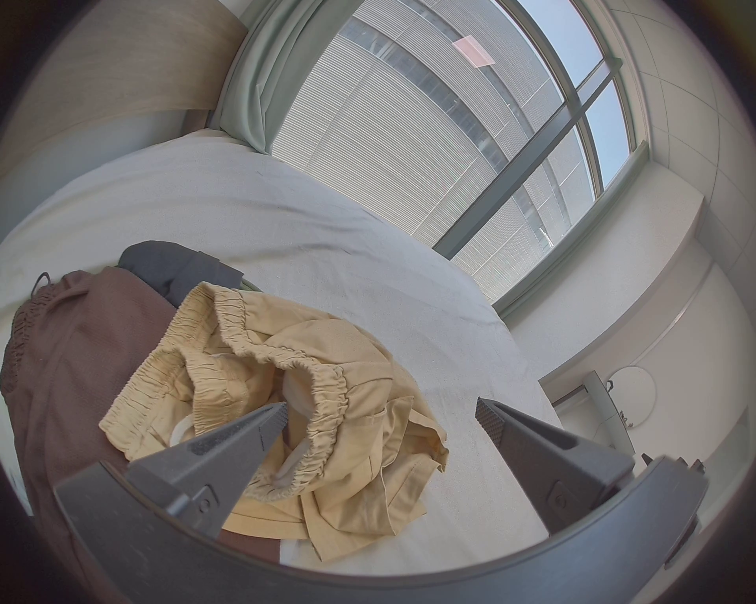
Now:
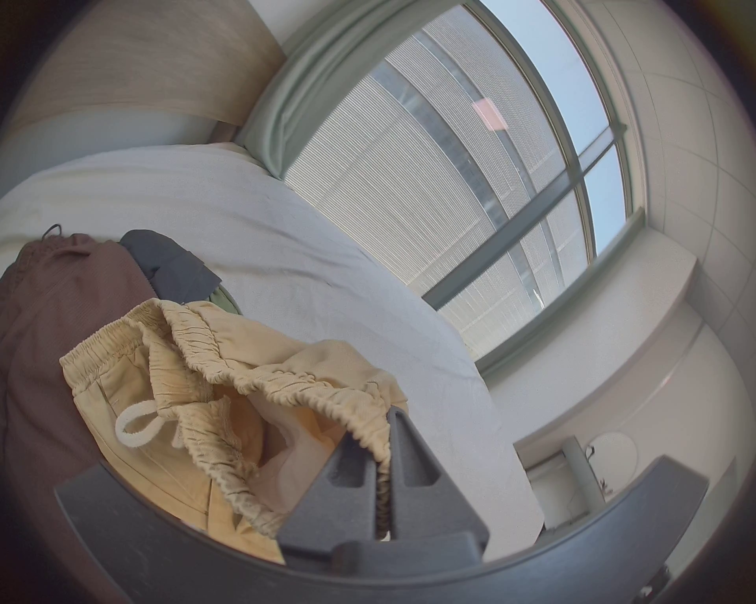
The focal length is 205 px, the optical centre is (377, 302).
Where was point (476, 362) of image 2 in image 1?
[493, 306]
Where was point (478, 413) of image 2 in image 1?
[506, 355]
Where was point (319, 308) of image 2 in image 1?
[344, 278]
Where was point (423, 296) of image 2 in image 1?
[433, 248]
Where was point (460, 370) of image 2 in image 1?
[483, 317]
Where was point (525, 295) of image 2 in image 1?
[531, 234]
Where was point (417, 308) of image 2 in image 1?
[433, 261]
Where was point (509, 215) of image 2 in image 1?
[508, 155]
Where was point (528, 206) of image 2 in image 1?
[527, 145]
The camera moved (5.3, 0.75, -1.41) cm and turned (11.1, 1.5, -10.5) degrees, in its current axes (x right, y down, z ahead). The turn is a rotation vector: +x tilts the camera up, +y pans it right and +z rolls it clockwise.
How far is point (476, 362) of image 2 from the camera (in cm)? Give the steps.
Same point in image 1: (493, 306)
Lens distortion: too large to triangulate
Depth by eye ≈ 189.9 cm
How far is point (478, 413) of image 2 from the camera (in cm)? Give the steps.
Same point in image 1: (506, 355)
Lens distortion: too large to triangulate
Depth by eye ≈ 76.8 cm
